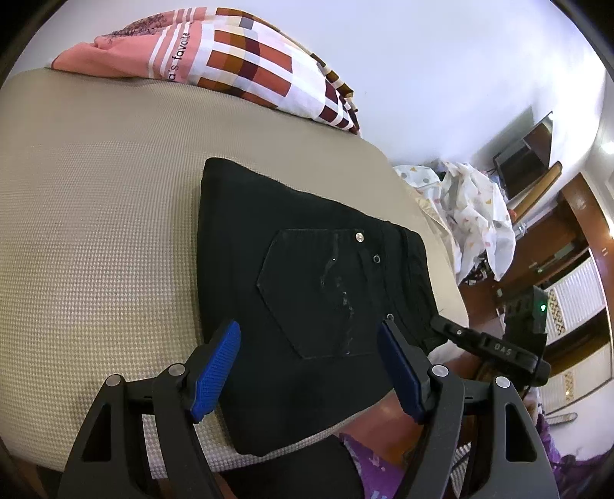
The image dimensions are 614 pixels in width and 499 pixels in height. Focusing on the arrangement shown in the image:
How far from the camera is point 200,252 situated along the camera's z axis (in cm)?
16.0

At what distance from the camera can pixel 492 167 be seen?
41.49 inches

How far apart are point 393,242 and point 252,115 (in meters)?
0.30

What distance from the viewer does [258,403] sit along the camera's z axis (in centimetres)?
13.1

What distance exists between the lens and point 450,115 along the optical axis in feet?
2.30

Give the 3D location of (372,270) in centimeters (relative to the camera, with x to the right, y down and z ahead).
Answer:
(6.7, 1.1, 24.2)

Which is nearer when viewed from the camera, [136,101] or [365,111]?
[136,101]

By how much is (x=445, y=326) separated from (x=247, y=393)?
0.23m

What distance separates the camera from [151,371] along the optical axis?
0.12 m

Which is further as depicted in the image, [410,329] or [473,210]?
[473,210]

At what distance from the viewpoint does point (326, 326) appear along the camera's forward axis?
0.19 m

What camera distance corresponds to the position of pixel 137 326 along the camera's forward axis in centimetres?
12.4

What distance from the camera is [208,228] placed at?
6.61 inches

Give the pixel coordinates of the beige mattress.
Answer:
[96,215]

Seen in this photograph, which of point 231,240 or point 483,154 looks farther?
point 483,154

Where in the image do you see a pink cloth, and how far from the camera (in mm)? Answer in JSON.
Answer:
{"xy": [238, 61], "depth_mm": 275}

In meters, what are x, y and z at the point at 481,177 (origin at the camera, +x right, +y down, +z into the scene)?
(0.760, -0.362, 0.785)

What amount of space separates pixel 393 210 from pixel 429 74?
568 mm

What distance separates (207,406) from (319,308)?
131 mm
